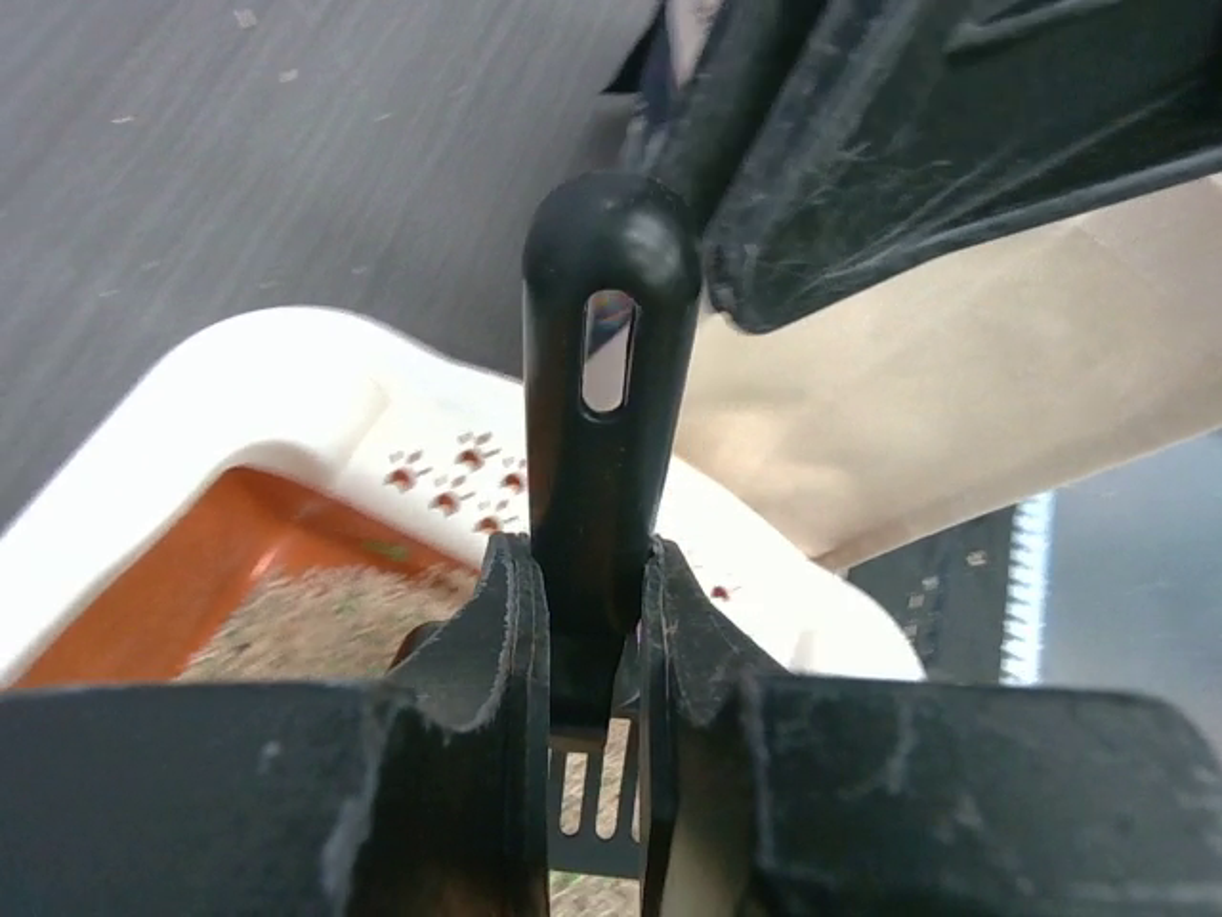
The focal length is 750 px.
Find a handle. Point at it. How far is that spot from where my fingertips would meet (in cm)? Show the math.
Where the fingertips would meet: pixel (595, 554), depth: about 14.9 cm
Handle: pixel (613, 230), depth: about 8.0 cm
Forward = object depth - fingertip depth = 8.0 - 14.9 = -6.9 cm
Right of the fingertips: about 0.3 cm
Down from the fingertips: about -4.3 cm
Distance = sqrt(forward^2 + right^2 + down^2) = sqrt((-6.9)^2 + 0.3^2 + (-4.3)^2) = 8.1 cm
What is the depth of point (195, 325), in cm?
33.4
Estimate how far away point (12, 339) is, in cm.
30.9
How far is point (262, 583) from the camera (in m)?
0.30
